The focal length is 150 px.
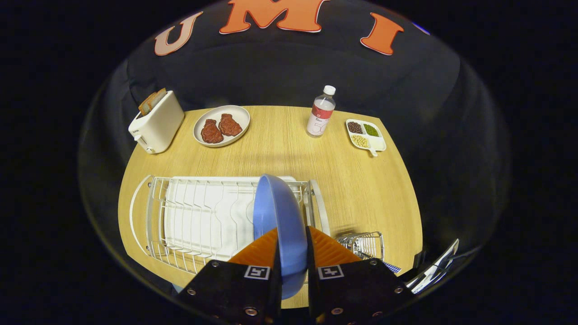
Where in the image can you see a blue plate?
(277,221)

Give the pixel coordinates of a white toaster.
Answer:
[157, 122]

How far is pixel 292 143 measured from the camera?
0.436m

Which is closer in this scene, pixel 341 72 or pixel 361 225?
pixel 361 225

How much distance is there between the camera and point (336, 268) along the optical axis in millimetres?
64

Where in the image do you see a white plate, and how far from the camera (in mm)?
(237, 113), 456 mm

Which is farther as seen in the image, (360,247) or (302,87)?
(302,87)

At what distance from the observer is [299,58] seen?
0.369 metres

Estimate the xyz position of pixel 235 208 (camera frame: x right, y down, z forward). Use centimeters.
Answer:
(-13.6, 10.8, 31.4)

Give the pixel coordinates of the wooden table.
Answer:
[352, 180]

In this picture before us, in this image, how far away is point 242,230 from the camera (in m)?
0.292

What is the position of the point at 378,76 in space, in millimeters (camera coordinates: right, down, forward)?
(345, -430, 406)

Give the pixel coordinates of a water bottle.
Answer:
(321, 112)

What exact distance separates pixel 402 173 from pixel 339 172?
0.264 metres

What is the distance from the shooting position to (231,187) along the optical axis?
33.7cm

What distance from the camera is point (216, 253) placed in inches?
9.92

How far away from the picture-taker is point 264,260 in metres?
0.081

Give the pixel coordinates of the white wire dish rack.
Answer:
(198, 216)

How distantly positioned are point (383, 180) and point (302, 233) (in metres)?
0.410

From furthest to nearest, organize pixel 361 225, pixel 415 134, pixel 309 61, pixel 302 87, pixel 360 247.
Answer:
pixel 415 134, pixel 302 87, pixel 309 61, pixel 361 225, pixel 360 247

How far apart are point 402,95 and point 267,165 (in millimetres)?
701

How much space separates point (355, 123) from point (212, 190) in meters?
0.537

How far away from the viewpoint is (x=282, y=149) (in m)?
0.420
